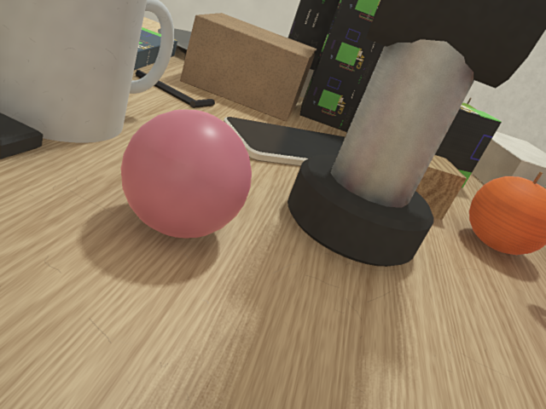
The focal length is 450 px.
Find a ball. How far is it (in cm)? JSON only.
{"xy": [186, 173], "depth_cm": 20.3}
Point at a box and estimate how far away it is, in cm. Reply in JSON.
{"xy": [246, 64], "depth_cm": 48.3}
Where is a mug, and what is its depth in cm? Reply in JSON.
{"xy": [75, 64], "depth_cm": 27.1}
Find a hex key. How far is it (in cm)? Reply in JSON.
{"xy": [178, 95], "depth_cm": 44.3}
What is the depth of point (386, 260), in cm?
28.0
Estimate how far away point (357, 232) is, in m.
0.27
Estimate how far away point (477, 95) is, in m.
4.08
